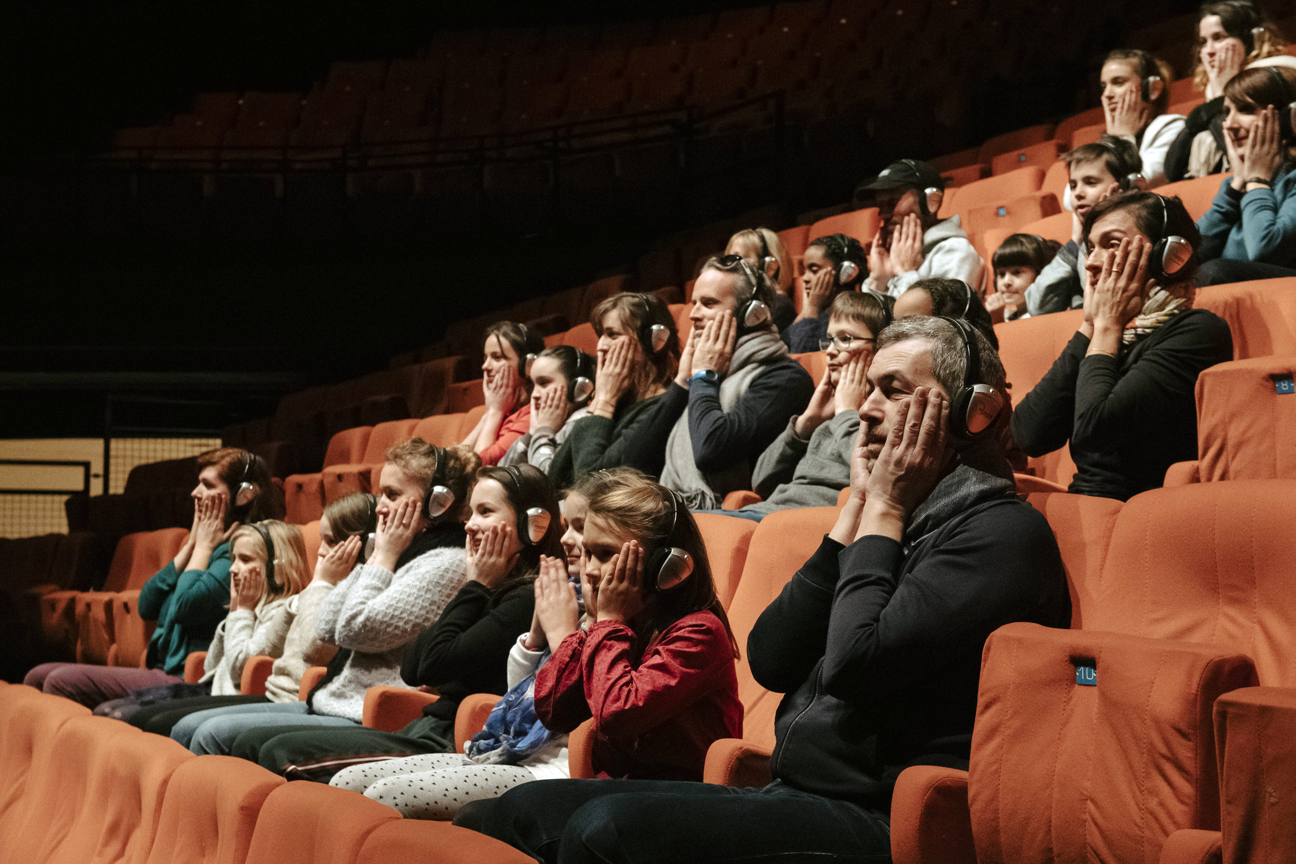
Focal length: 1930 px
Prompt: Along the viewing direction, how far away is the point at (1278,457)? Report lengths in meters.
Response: About 3.529 meters.

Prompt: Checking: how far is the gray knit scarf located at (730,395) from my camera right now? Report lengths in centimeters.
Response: About 449.4 centimeters.

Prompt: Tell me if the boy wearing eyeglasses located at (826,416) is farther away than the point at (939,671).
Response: Yes.

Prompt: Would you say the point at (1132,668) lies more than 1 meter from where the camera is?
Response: Yes.

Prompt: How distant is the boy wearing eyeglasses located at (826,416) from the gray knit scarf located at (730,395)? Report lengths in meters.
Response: About 0.336 meters.

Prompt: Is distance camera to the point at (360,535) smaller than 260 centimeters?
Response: No.

